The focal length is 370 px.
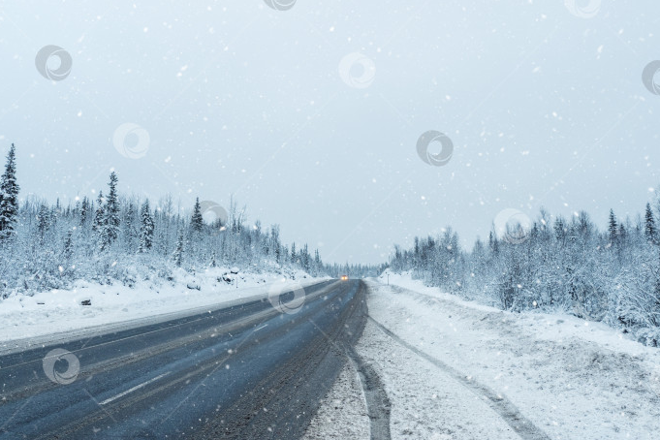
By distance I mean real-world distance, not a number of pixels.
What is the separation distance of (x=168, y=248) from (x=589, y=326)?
76102 mm

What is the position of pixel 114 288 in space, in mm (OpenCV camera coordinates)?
(-12987, 4204, 22497)

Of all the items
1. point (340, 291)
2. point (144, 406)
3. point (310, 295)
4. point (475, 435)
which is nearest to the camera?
point (475, 435)

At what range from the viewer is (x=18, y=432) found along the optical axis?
4559 millimetres

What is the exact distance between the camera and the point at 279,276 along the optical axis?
7316 cm

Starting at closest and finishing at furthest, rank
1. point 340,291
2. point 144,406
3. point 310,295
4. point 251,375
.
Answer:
1. point 144,406
2. point 251,375
3. point 310,295
4. point 340,291

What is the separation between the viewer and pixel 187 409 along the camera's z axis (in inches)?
214

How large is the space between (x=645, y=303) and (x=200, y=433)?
11532 mm

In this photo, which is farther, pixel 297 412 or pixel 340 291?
pixel 340 291

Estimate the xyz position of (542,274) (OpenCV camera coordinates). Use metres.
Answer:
(10.54, 2.76, 17.78)

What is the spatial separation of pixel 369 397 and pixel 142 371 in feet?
15.4

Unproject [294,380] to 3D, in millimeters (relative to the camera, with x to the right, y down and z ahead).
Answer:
(-706, 3197, 7165)

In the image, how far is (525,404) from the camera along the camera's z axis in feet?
19.3

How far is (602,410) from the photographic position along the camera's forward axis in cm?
529

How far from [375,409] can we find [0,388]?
6.34 m

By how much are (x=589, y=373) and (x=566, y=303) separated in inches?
499

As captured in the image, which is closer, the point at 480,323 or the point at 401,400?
the point at 401,400

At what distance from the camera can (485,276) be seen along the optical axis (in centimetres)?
2793

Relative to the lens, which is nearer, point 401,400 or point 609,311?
point 401,400

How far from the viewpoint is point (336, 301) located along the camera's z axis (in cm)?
2661

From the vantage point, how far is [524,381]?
7020mm

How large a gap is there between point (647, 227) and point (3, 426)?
76.2m

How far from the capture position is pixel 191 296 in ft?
92.1
